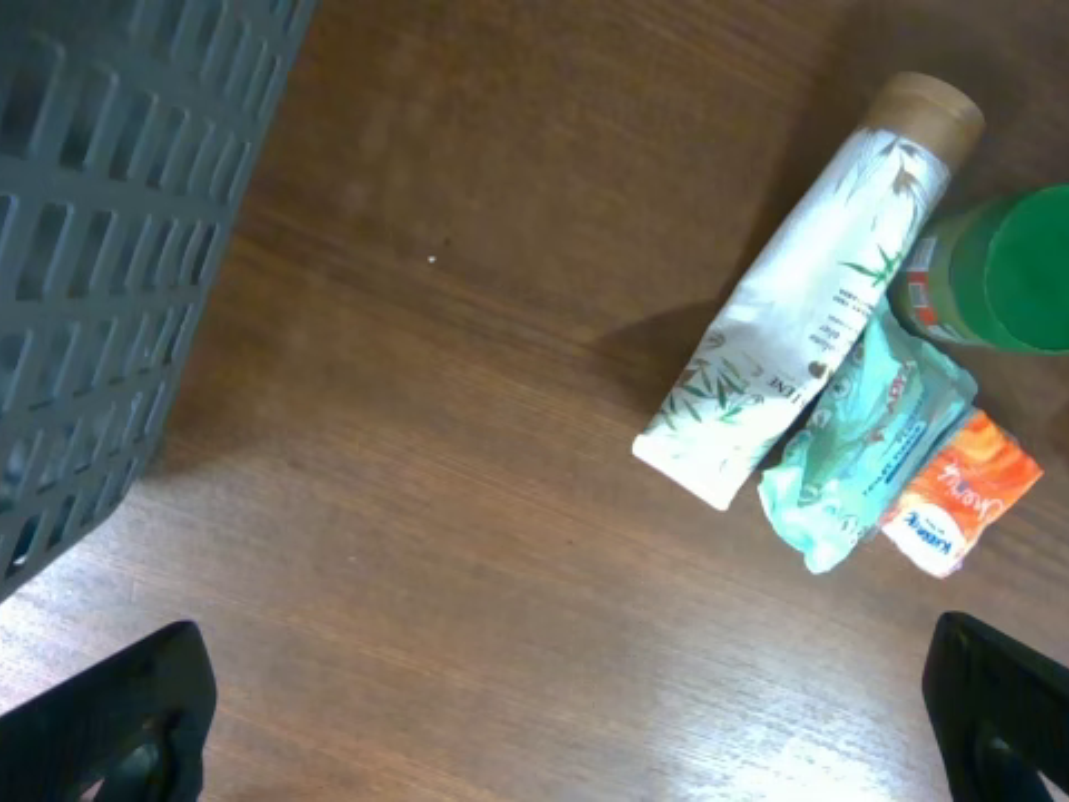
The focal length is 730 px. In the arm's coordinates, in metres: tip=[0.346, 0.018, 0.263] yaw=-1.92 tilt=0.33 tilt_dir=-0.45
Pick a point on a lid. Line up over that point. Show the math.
Lid: at (1065, 277)
Spot straight below the gripper: (552, 401)
Gap right in the picture ≈ 0.200 m
Gap up in the picture ≈ 0.061 m
Picture right, in the arm's axes = (cos(yaw), sin(yaw)) = (cos(-1.92), sin(-1.92)) = (-0.342, -0.940)
Picture up, in the arm's axes = (-sin(yaw), cos(yaw)) = (0.940, -0.342)
Move = gap right · picture right + gap up · picture up = 0.200 · (-0.342, -0.940) + 0.061 · (0.940, -0.342) = (-0.011, -0.209) m
New position = tip + move = (0.346, 0.018) + (-0.011, -0.209) = (0.335, -0.191) m
Length of the move = √((-0.011)² + (-0.209)²) = 0.209 m
Lined up already (within 0.02 m)? 0.209 ≥ 0.02, so no
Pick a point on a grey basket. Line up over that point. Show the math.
Grey basket: at (65, 119)
Spot straight below the gripper: (552, 401)
Gap right in the picture ≈ -0.118 m
Gap up in the picture ≈ 0.090 m
Picture right, in the arm's axes = (cos(yaw), sin(yaw)) = (cos(-1.92), sin(-1.92)) = (-0.342, -0.940)
Picture up, in the arm's axes = (-sin(yaw), cos(yaw)) = (0.940, -0.342)
Move = gap right · picture right + gap up · picture up = -0.118 · (-0.342, -0.940) + 0.090 · (0.940, -0.342) = (0.125, 0.080) m
New position = tip + move = (0.346, 0.018) + (0.125, 0.080) = (0.471, 0.098) m
Length of the move = √(0.125² + 0.080²) = 0.148 m
Lined up already (within 0.02 m)? 0.148 ≥ 0.02, so no
